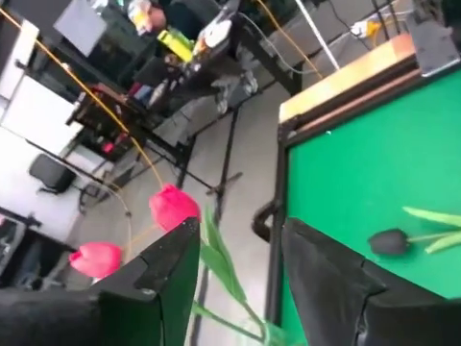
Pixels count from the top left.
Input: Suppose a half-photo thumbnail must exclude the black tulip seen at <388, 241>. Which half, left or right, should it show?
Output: left
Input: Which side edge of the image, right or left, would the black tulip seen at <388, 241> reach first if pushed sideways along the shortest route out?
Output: right
